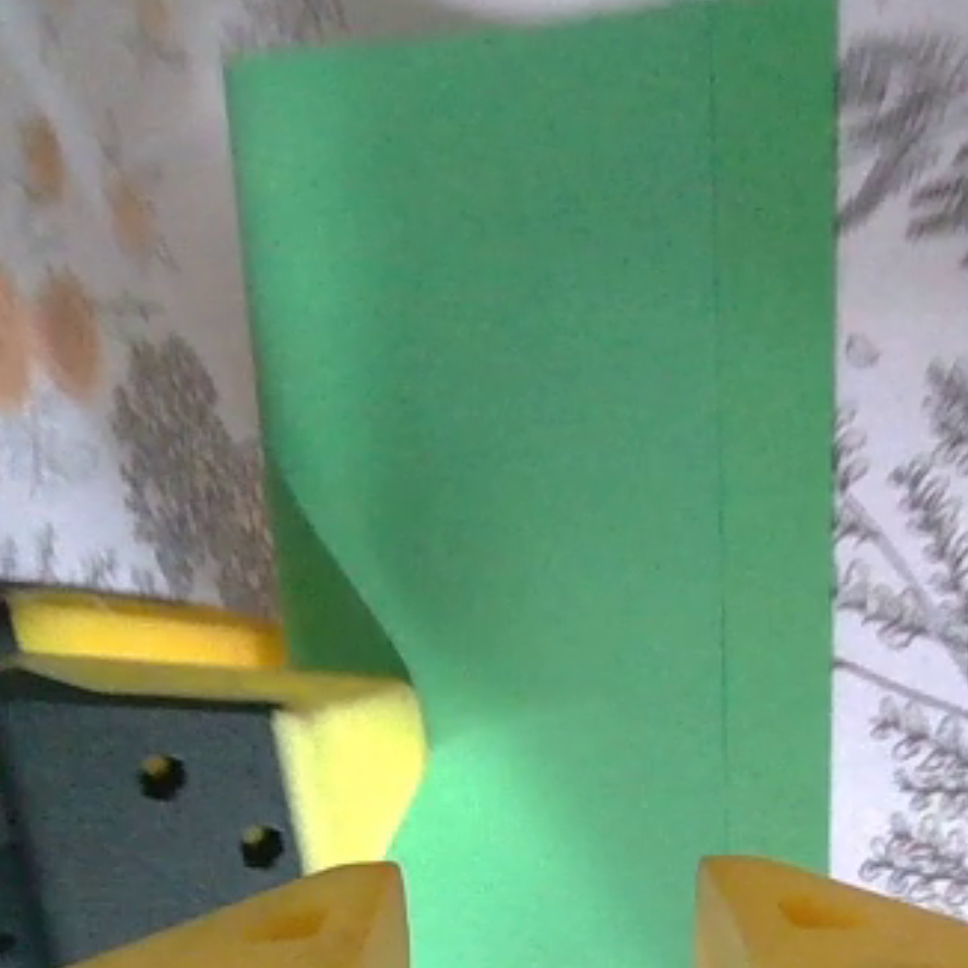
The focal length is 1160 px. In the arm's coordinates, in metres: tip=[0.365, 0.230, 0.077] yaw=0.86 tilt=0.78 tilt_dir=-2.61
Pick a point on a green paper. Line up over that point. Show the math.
Green paper: at (538, 250)
Where the gripper would land: (917, 679)
Gap right in the picture ≈ -0.059 m
Gap up in the picture ≈ 0.051 m
Picture right, in the arm's axes = (cos(yaw), sin(yaw)) = (cos(0.86), sin(0.86)) = (0.652, 0.758)
Picture up, in the arm's axes = (-sin(yaw), cos(yaw)) = (-0.758, 0.652)
Move = gap right × picture right + gap up × picture up = -0.059 × (0.652, 0.758) + 0.051 × (-0.758, 0.652) = (-0.077, -0.011) m
Goal = tip + move = (0.365, 0.230) + (-0.077, -0.011) = (0.288, 0.219) m
Distance to move = √((-0.077)² + (-0.011)²) = 0.078 m
Lined up before moving (within 0.02 m)? 0.078 ≥ 0.02, so no
